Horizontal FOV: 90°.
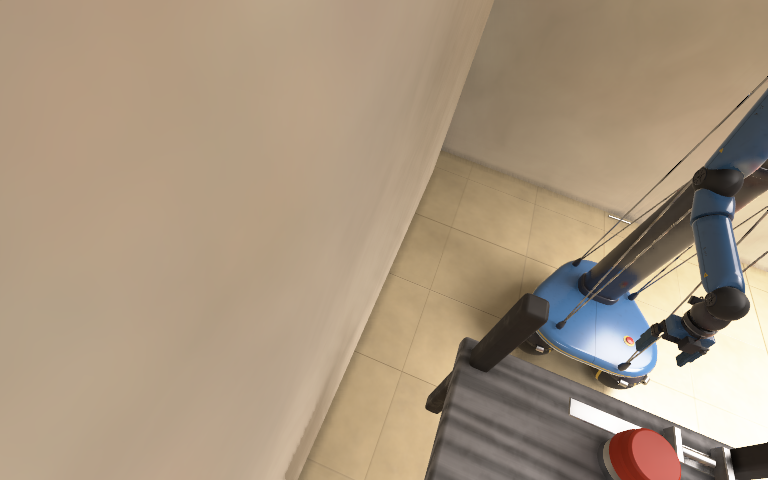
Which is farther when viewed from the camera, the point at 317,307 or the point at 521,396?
the point at 521,396

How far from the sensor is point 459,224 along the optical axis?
89.13 inches

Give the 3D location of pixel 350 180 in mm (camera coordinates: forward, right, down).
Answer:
(404, -35, -62)

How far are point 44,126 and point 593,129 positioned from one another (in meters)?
2.505

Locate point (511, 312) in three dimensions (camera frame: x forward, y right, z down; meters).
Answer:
(0.749, 0.247, 0.140)

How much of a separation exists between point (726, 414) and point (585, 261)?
958 mm

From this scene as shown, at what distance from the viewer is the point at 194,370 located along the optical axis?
0.717ft

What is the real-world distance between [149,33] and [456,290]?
6.433 feet

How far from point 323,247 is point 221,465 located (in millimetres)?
219

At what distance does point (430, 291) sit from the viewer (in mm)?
1964

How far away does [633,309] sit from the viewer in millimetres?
1763

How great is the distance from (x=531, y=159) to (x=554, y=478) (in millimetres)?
2014

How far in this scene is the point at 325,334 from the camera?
26.08 inches

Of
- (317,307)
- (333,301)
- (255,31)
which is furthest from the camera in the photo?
(333,301)

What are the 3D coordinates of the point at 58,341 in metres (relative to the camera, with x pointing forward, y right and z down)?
(0.118, -0.099, 0.031)

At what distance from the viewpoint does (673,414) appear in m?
1.784

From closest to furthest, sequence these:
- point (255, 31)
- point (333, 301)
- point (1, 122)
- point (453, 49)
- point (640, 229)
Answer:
point (1, 122), point (255, 31), point (333, 301), point (453, 49), point (640, 229)

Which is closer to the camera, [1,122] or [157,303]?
[1,122]

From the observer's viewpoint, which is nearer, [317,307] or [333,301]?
[317,307]

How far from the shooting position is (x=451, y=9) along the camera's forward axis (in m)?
0.616

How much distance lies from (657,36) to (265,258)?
2217mm

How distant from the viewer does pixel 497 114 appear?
2310mm

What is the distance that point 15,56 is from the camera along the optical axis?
79mm
